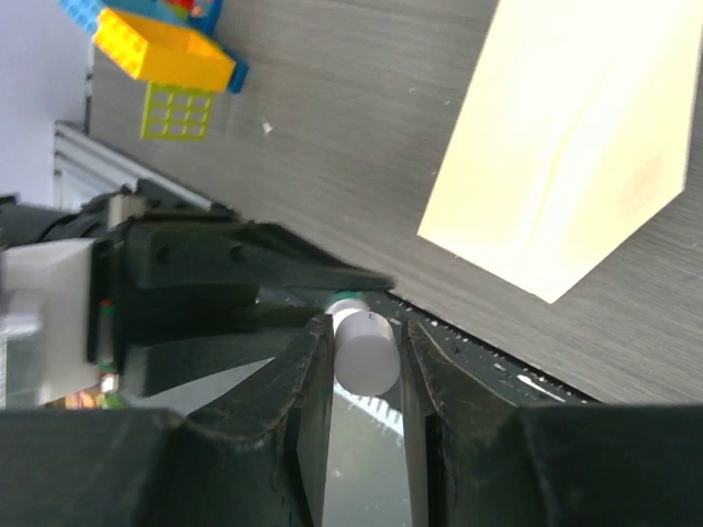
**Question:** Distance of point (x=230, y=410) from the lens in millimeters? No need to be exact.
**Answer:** 76

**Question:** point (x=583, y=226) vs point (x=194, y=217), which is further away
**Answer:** point (x=583, y=226)

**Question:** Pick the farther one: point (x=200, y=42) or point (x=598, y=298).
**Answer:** point (x=200, y=42)

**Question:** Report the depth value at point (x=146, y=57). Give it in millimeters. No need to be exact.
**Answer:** 398

